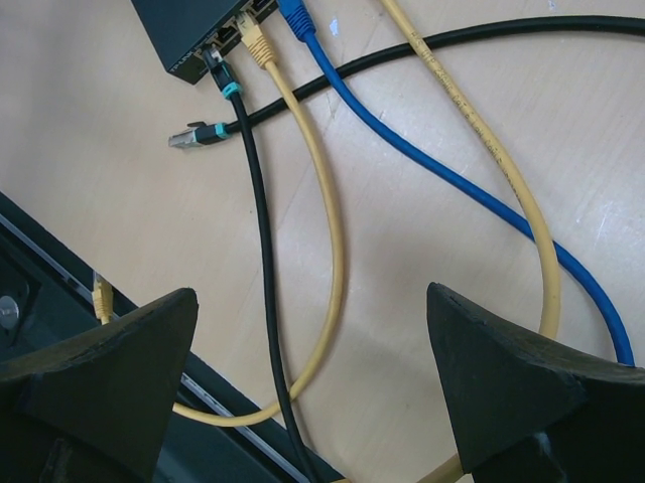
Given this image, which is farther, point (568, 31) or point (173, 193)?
point (173, 193)

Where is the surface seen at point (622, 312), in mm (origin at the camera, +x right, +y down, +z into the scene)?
(136, 31, 179)

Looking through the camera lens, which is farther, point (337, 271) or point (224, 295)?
point (224, 295)

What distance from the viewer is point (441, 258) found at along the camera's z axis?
0.209m

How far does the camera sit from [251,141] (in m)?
0.239

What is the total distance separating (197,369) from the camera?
27.7 cm

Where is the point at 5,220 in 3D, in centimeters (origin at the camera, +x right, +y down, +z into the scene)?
(-28.4, -2.1, 35.0)

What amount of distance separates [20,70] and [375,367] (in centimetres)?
37.7

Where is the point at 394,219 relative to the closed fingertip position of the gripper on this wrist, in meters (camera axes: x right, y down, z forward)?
(0.044, -0.033, 0.069)

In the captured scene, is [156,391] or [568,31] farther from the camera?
[568,31]

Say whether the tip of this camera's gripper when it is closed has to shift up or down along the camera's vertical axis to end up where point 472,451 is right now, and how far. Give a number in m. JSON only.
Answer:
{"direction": "down", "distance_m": 0.036}

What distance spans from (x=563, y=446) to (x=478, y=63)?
187mm

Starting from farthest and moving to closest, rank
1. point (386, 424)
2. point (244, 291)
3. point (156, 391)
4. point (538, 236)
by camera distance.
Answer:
1. point (244, 291)
2. point (386, 424)
3. point (538, 236)
4. point (156, 391)

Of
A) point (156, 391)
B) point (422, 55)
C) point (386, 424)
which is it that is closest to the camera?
point (156, 391)

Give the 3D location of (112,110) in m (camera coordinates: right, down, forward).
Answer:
(-0.159, -0.101, 0.296)

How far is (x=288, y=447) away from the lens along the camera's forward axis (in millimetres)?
253

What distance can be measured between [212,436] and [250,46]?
253 millimetres

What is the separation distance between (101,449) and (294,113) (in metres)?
0.188

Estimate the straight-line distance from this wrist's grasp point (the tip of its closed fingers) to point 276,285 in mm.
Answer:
102

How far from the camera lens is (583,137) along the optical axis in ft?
0.600

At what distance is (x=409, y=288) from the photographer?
0.710 feet

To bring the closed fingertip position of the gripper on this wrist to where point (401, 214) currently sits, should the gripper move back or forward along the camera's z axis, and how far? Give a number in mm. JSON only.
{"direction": "forward", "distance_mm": 68}

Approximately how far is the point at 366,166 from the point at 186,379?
194 mm

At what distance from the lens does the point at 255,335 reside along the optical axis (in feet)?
0.837

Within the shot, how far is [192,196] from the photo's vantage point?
27.1cm

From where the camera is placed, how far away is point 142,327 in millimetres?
106

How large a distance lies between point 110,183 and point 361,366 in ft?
0.752
